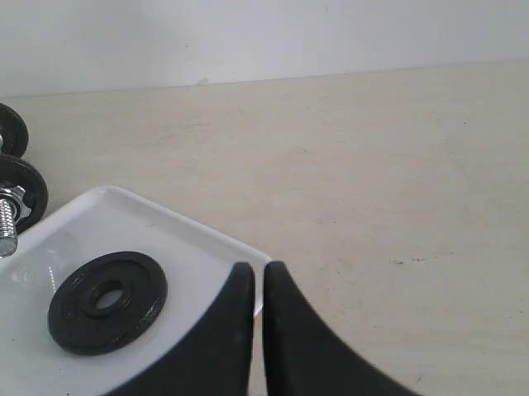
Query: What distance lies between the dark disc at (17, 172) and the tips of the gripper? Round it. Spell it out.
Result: Fifteen inches
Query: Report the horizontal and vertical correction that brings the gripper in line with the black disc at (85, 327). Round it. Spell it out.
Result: Left: five inches, down: five inches
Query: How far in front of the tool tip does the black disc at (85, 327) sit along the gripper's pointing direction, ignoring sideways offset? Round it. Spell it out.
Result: Six inches
